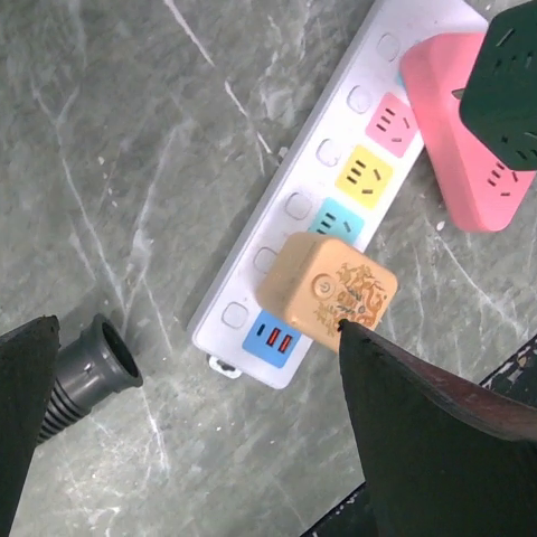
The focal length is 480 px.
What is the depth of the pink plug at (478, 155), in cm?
31.5
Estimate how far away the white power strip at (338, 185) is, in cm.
33.7
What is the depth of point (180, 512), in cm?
36.1
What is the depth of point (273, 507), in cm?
37.7
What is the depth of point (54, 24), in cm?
30.9
